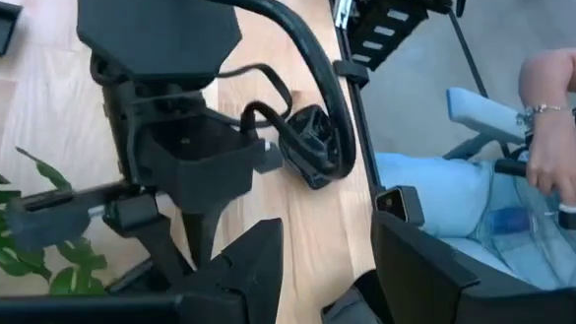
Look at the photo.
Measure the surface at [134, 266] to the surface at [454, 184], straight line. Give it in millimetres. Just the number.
688
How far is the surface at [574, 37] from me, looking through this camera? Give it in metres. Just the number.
2.853
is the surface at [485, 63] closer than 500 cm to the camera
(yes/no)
yes
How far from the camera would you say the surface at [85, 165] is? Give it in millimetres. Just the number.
295
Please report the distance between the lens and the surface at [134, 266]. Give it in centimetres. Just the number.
27.3
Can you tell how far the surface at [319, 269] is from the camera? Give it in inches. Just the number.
13.0
